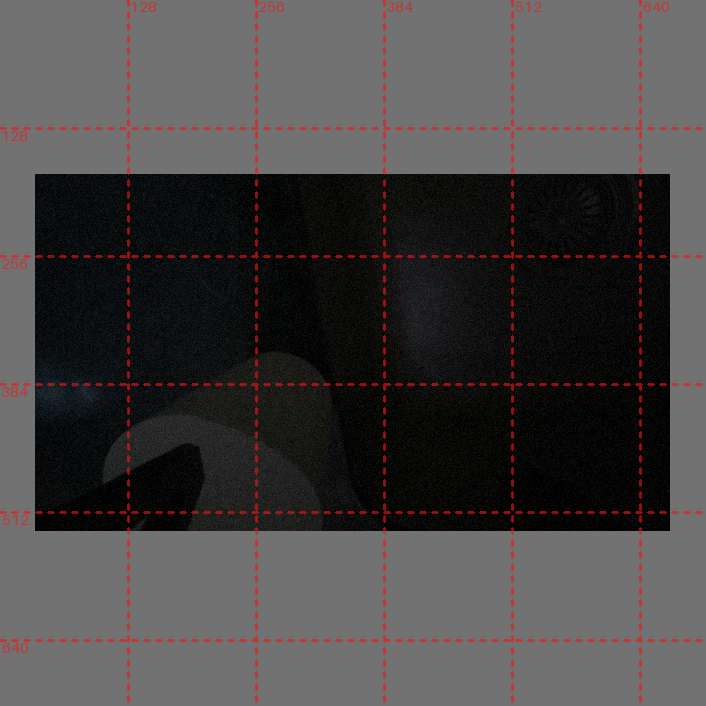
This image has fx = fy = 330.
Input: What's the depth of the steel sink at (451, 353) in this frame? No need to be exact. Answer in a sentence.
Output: It's roughly 0.30 m from the lens.
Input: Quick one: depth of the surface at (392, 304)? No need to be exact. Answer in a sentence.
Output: That's 0.29 m.
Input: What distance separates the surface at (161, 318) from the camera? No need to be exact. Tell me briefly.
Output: Looks like 0.18 m.
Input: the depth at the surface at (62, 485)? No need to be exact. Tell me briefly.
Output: Around 0.24 m.
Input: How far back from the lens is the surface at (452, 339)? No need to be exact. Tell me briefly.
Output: 0.30 m, roughly.
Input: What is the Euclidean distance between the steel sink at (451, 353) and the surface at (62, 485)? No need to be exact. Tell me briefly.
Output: Best guess: 0.33 m.
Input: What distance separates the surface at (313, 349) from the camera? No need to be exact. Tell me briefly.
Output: Around 0.18 m.
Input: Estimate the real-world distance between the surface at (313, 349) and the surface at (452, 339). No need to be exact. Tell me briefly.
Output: Around 0.17 m.
